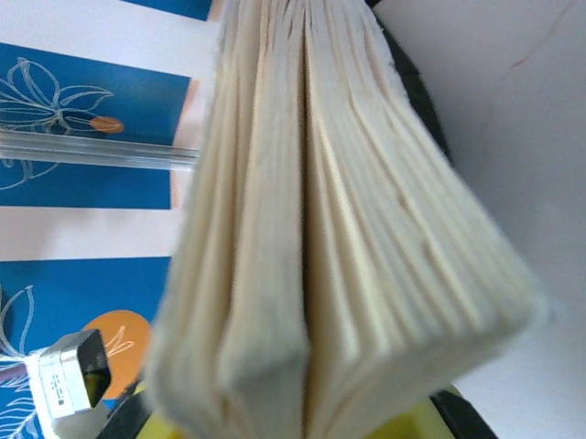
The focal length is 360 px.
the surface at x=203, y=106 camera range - 69 cm
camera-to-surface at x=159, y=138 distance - 78 cm
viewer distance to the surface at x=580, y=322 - 19 cm
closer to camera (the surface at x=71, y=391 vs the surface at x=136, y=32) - the surface at x=71, y=391
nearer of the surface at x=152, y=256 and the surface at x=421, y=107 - the surface at x=421, y=107
